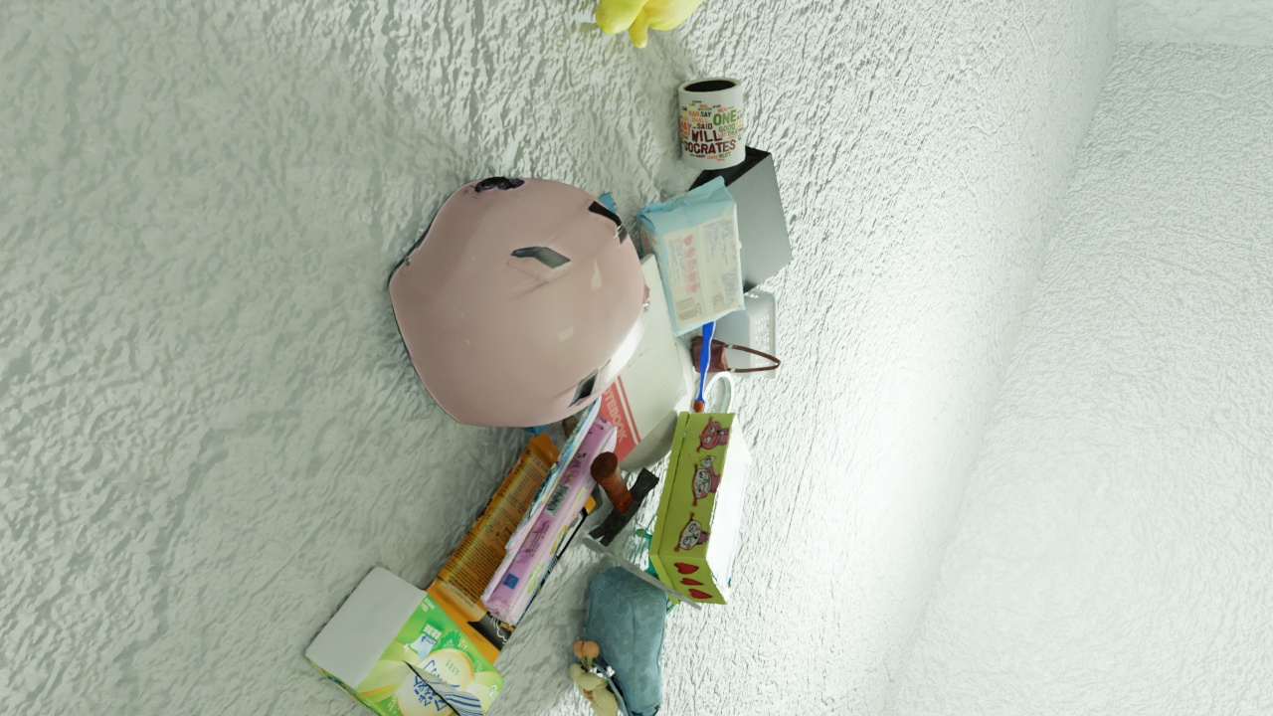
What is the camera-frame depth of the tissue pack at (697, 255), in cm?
109.3
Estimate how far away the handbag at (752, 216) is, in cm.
118.4
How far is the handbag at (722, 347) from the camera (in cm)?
122.1
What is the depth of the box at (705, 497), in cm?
114.8
